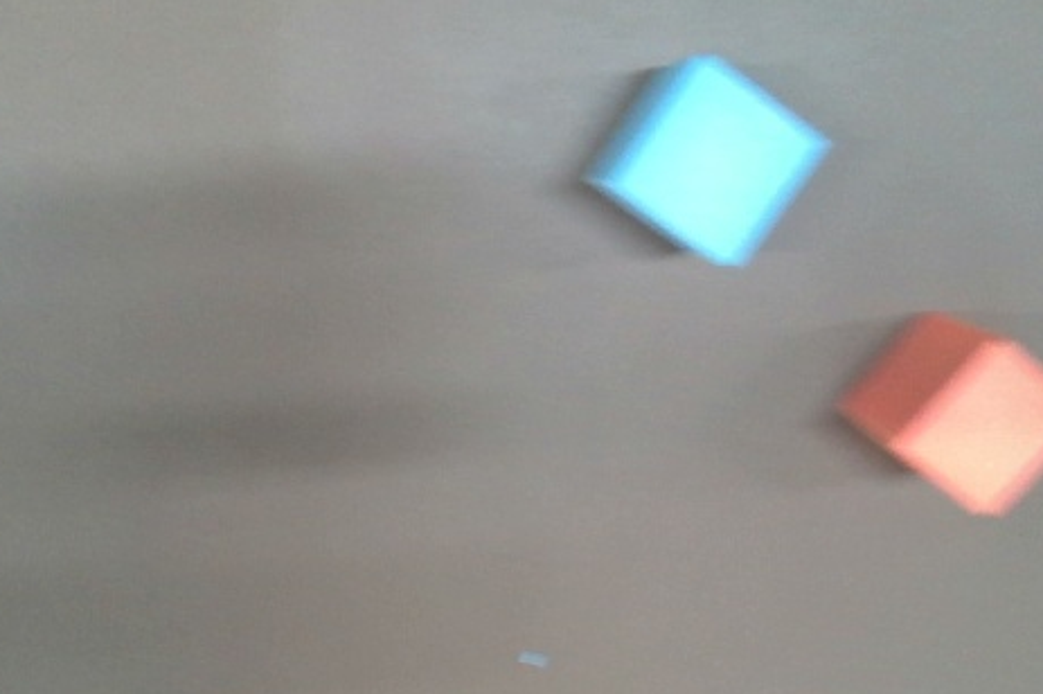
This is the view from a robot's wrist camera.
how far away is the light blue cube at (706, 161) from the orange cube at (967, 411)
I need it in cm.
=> 16 cm
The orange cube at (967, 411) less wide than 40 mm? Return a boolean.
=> false
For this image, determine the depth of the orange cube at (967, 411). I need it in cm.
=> Roughly 38 cm from the viewpoint.
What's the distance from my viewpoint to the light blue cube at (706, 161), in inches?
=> Its depth is about 13 in.
